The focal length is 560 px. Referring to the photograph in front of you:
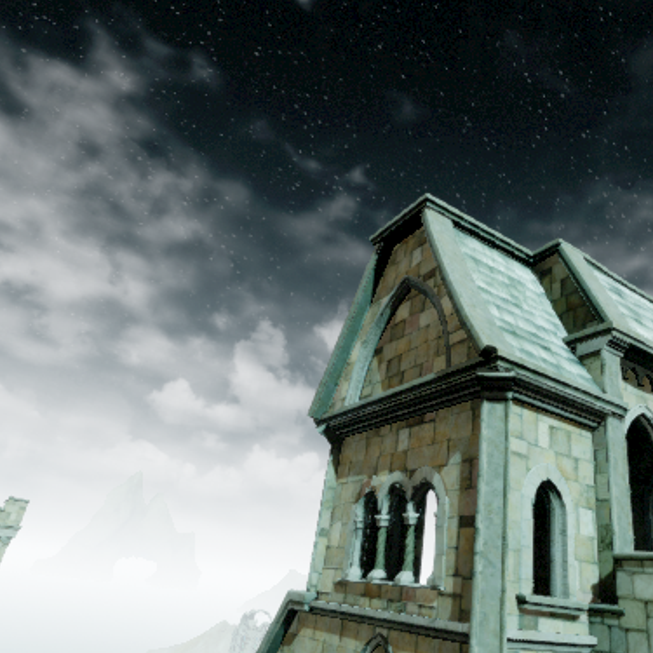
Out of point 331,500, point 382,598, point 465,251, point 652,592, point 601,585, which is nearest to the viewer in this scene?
point 652,592

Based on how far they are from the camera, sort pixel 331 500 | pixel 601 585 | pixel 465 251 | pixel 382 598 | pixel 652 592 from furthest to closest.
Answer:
1. pixel 331 500
2. pixel 465 251
3. pixel 382 598
4. pixel 601 585
5. pixel 652 592

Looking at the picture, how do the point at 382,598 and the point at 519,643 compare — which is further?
the point at 382,598

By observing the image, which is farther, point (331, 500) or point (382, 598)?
point (331, 500)

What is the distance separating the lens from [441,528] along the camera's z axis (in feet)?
31.4

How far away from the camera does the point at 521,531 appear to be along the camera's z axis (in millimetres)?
8813

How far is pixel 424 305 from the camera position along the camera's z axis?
41.3 ft

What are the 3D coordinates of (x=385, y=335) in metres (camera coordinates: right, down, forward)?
(1.57, 0.25, 13.77)

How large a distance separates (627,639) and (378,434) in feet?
20.0

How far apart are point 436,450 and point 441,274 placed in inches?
137

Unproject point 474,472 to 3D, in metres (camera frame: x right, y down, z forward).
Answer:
(2.59, 2.53, 9.32)

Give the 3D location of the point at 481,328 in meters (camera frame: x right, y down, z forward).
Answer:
(2.76, 0.06, 9.43)

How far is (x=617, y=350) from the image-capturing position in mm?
10854

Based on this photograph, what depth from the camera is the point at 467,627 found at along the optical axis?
321 inches

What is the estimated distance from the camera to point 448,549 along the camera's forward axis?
30.5 feet

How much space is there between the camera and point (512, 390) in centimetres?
943

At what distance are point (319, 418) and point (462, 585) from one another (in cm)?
644

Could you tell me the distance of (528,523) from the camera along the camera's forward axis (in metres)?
8.93

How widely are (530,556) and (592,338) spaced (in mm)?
4757

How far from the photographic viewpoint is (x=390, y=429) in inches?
480

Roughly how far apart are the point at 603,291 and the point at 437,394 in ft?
16.1

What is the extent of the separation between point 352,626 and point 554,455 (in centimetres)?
518
